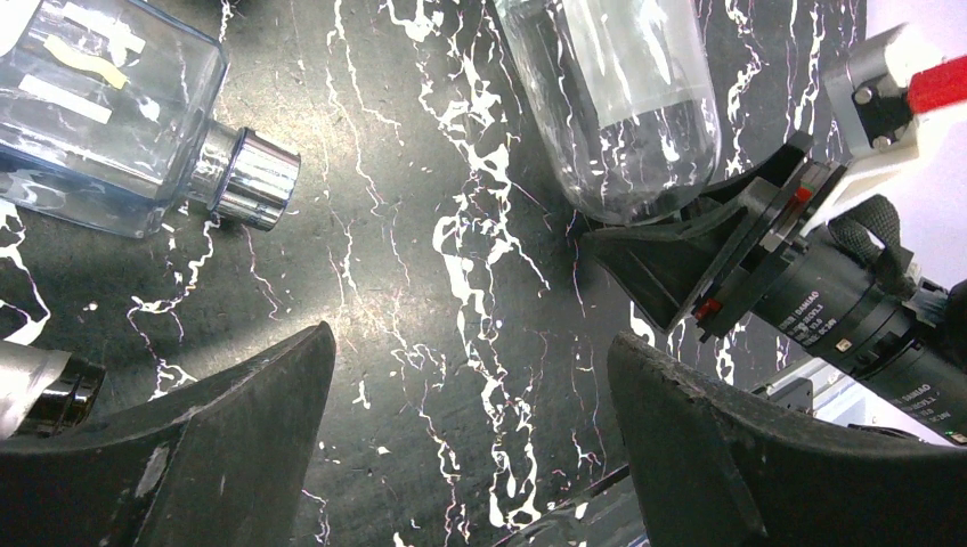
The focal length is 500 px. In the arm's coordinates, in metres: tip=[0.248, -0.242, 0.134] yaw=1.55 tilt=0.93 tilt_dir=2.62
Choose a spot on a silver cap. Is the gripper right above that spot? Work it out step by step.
Silver cap: at (253, 196)
Spot straight below the gripper: (341, 294)
Gap right in the image ~ -0.048 m
Gap up in the image ~ 0.044 m
Image right, in the arm's axes = (cos(yaw), sin(yaw)) = (cos(1.55), sin(1.55)) = (0.021, 1.000)
Image up, in the arm's axes = (-sin(yaw), cos(yaw)) = (-1.000, 0.021)
Move = gap right * image right + gap up * image up = -0.048 * (0.021, 1.000) + 0.044 * (-1.000, 0.021) = (-0.045, -0.047) m
Target = tip + move = (0.248, -0.242) + (-0.045, -0.047) = (0.203, -0.289) m
Distance to move = sqrt((-0.045)**2 + (-0.047)**2) = 0.065 m
Lined up (within 0.02 m)? 0.065 >= 0.02, so no
